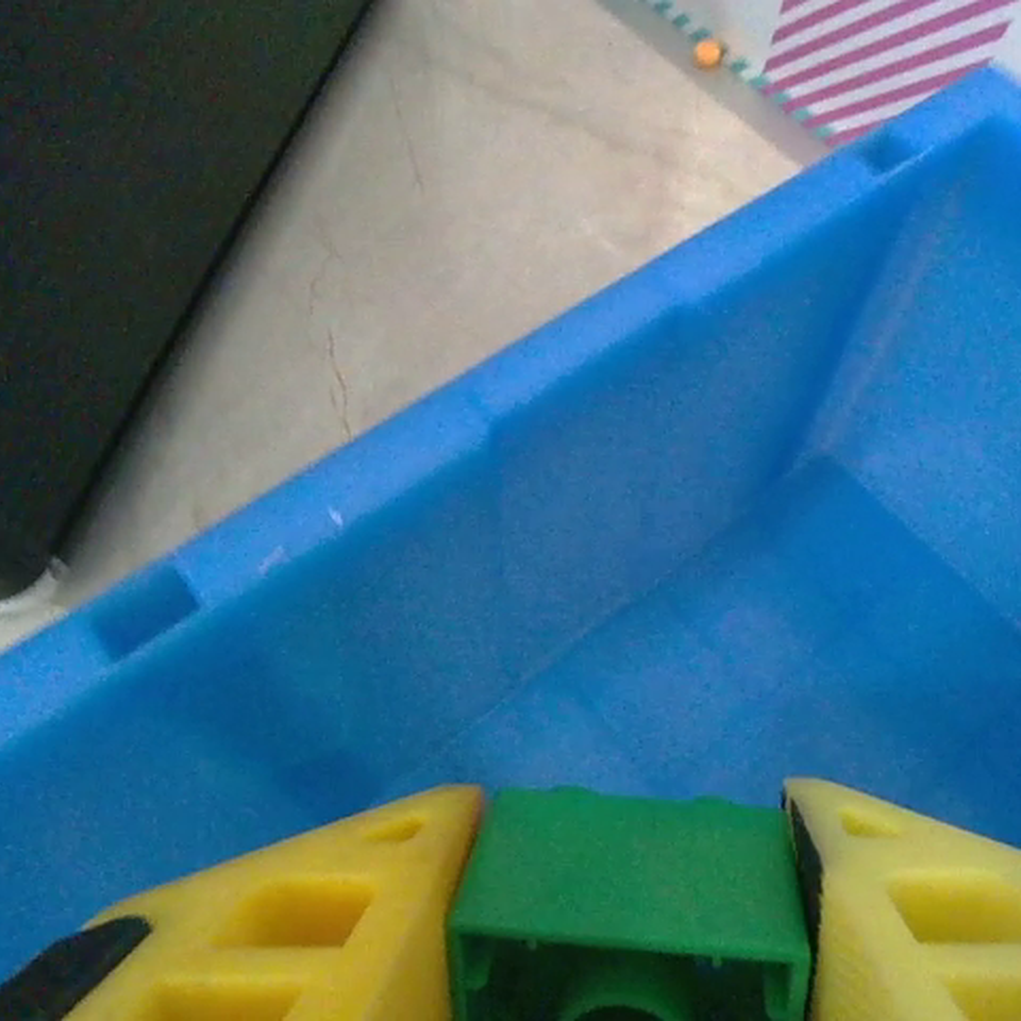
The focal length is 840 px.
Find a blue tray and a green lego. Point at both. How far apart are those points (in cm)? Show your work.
Blue tray: pixel (902, 494), depth ~ 22.3 cm
Green lego: pixel (637, 909), depth ~ 7.3 cm
Gap across the image ~ 8.5 cm
Depth gap = 22.3 - 7.3 = 15.0 cm
Distance = sqrt(gap across the image**2 + depth gap**2) = sqrt(8.5**2 + 15.0**2) = 17.2 cm
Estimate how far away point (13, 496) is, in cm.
17.7
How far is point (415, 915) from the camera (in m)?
0.066
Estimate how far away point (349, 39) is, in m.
0.314
